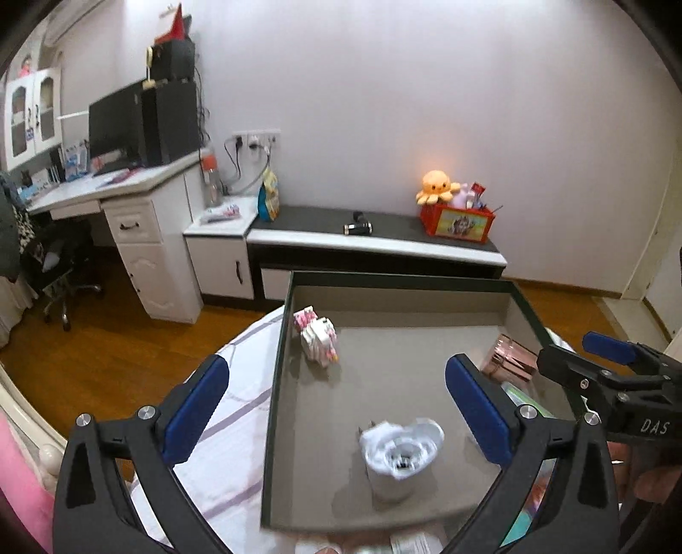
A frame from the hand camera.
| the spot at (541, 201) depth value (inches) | 46.4 |
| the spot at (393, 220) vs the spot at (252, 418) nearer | spot at (252, 418) |
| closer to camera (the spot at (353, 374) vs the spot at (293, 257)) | spot at (353, 374) |
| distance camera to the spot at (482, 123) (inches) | 38.6 |
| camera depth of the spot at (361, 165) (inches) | 46.5 |
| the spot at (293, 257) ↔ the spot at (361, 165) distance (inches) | 22.0 |
